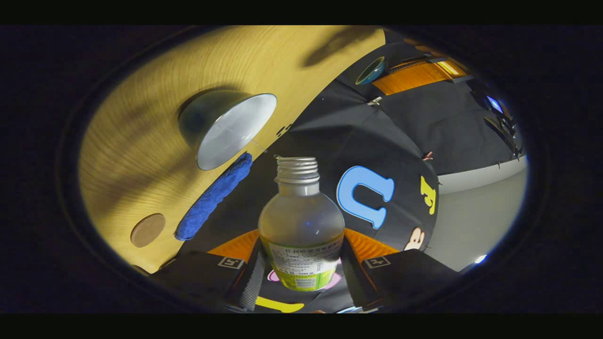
**Question:** What's the grasp width for the bottle? [centimetres]
**Answer:** about 6.1 centimetres

